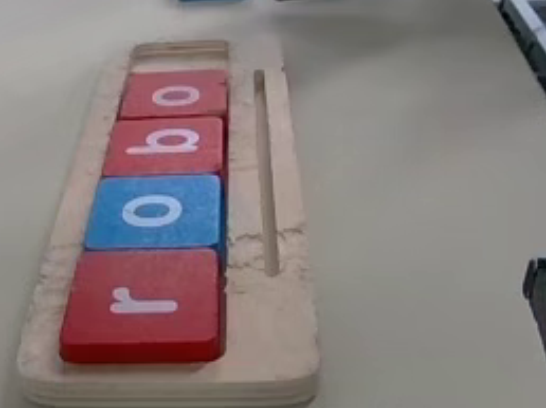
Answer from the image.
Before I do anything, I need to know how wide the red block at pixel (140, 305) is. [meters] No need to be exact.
The red block at pixel (140, 305): about 0.03m.

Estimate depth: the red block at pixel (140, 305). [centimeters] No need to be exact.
Close to 17cm.

